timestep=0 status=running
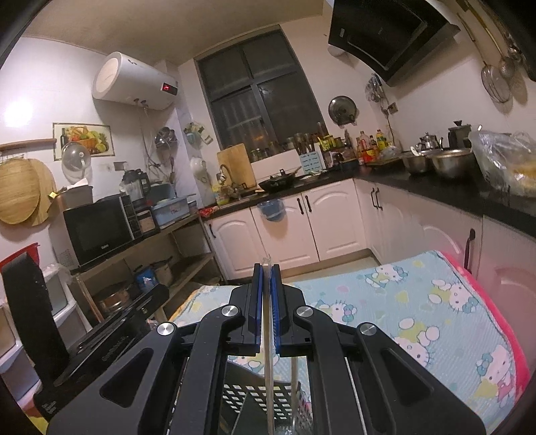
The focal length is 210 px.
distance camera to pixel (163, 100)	1.58 metres.
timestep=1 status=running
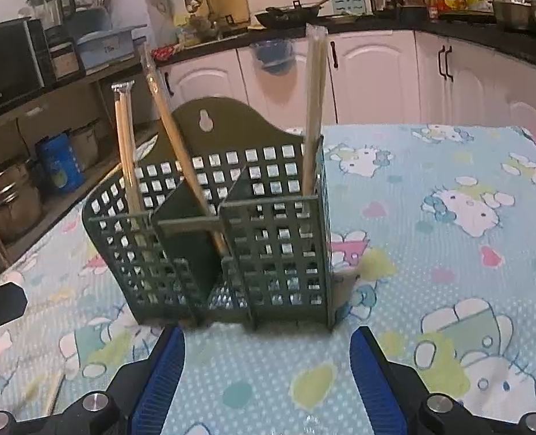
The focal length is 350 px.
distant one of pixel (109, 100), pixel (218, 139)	Pixel (109, 100).
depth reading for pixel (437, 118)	1.28 metres.
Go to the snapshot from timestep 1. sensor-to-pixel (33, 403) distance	0.22 metres.
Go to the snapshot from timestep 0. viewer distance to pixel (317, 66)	1.70 metres.
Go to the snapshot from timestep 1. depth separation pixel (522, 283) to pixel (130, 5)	1.44 metres.
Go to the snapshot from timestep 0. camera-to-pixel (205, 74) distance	2.05 metres.
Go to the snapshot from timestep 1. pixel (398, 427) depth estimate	0.07 metres.
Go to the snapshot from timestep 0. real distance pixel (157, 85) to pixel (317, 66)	1.63 metres.
